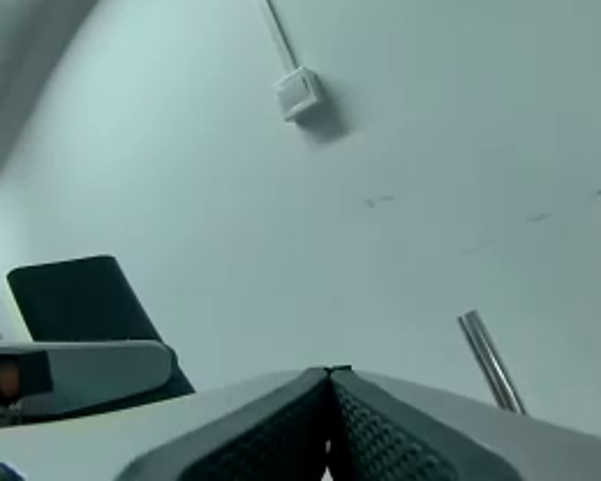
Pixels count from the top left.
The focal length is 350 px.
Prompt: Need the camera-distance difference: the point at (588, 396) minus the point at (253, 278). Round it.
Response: -0.35 m.

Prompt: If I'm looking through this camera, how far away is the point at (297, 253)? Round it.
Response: 0.80 m.

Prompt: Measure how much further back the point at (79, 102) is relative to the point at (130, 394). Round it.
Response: 1.04 m.

